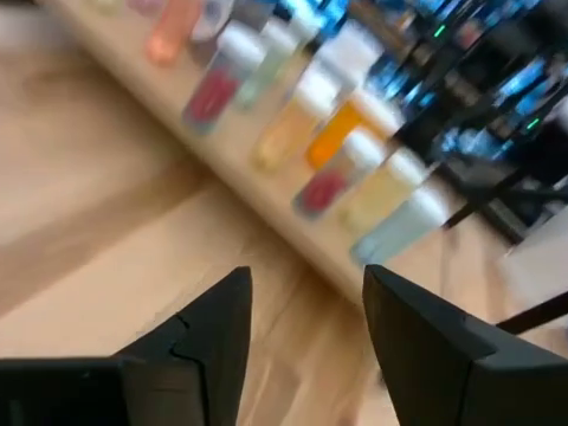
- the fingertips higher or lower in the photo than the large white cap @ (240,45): Lower
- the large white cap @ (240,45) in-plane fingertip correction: Left by 3 cm and up by 7 cm
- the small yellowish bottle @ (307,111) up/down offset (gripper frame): Up by 4 cm
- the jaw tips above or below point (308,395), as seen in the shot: Above
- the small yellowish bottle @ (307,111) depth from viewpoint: 23 cm
